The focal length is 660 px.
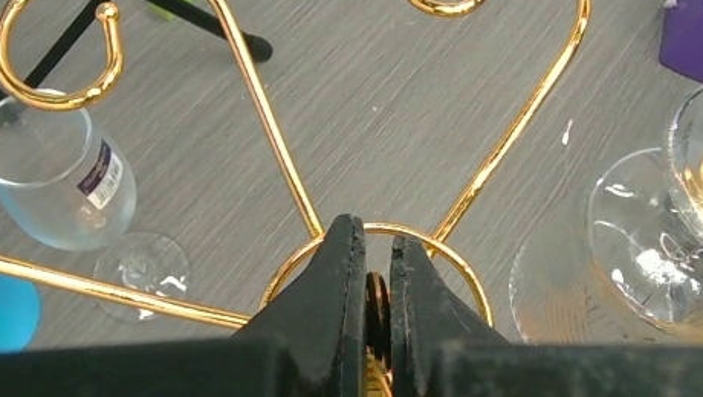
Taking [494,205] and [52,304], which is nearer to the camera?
[52,304]

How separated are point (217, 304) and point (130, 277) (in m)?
0.065

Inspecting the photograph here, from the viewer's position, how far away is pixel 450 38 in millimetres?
579

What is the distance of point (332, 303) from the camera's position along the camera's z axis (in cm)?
9.7

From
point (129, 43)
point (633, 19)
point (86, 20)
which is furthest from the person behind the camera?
point (633, 19)

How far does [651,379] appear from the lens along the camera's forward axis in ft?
0.109

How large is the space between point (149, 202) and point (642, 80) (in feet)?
1.426

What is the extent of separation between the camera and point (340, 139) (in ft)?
1.756

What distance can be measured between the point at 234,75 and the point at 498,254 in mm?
260

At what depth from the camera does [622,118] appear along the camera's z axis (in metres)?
0.559

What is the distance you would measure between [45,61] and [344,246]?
1.333ft

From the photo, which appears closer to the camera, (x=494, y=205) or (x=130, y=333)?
(x=130, y=333)

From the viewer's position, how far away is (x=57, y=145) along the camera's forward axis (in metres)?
0.295

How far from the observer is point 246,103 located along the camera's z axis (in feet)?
1.782

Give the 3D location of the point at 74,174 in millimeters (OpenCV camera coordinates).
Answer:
(-116, -10, 286)

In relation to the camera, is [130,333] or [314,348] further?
[130,333]

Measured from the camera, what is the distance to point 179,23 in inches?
22.34

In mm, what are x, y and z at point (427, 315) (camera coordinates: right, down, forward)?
(11, 16, 92)

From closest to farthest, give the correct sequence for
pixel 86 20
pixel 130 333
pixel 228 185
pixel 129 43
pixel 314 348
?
pixel 314 348 → pixel 86 20 → pixel 130 333 → pixel 228 185 → pixel 129 43

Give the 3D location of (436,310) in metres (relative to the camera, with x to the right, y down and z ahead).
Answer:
(0.012, 0.016, 0.094)

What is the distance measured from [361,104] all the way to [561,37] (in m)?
0.201

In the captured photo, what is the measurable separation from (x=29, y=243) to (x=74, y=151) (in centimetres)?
23.3

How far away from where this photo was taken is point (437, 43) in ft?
1.891
